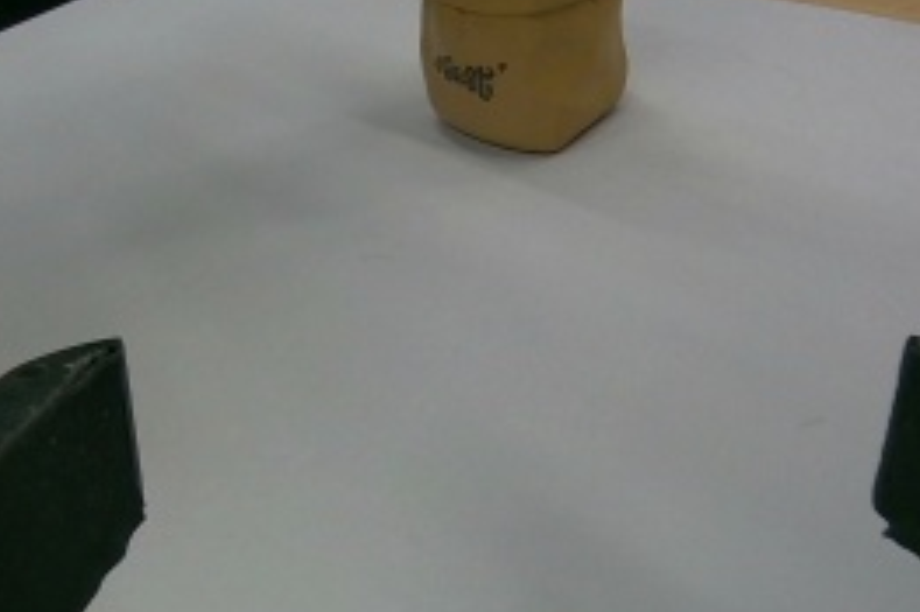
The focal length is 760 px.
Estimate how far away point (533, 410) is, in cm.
21.0
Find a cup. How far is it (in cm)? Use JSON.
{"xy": [522, 15], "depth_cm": 26.4}
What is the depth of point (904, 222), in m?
0.238
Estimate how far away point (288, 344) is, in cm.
24.8
